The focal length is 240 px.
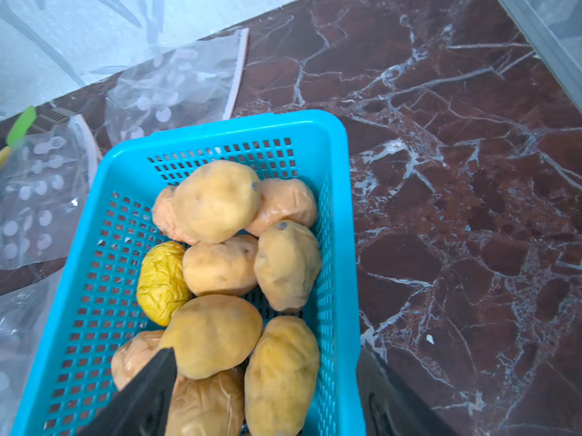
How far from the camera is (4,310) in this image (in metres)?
0.33

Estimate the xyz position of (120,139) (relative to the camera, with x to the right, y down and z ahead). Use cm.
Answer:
(-29.8, -12.7, 39.7)

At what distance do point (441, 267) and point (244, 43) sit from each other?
0.44m

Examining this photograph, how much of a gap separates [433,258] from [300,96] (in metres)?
0.27

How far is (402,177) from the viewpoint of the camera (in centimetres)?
30.0

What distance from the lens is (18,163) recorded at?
40.7cm

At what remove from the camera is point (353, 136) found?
330 millimetres

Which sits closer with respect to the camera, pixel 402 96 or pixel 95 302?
pixel 95 302

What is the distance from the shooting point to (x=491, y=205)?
273 mm

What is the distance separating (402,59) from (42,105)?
0.74m

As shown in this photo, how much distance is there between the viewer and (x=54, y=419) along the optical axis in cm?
18.5

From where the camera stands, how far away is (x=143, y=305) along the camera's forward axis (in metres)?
0.25

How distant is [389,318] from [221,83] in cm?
40.2

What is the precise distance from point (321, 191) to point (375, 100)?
0.17 meters

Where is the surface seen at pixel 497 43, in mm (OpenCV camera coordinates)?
(255, -204, 339)

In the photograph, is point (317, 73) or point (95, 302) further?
point (317, 73)

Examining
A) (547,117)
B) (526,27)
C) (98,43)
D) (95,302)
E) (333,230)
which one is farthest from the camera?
(98,43)

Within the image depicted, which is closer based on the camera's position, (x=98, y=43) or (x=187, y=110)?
(x=187, y=110)

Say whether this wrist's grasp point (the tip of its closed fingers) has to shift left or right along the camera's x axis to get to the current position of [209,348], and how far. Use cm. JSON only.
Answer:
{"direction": "left", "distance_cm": 5.5}

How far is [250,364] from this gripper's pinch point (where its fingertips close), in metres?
0.13

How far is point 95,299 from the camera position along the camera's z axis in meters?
0.22

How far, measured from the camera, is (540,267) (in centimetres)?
24.8

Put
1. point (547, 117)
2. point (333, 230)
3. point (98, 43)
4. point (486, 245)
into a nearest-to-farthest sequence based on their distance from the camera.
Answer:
point (333, 230) < point (486, 245) < point (547, 117) < point (98, 43)

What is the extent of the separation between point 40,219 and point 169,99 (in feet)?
0.96

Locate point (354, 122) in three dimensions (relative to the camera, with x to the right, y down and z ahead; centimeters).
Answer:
(8.2, -11.8, 33.7)

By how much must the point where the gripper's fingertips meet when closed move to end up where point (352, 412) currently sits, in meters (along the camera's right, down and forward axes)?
(0.044, 0.052, 0.049)

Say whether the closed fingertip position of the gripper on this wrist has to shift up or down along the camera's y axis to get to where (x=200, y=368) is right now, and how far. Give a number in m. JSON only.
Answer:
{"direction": "down", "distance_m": 0.062}
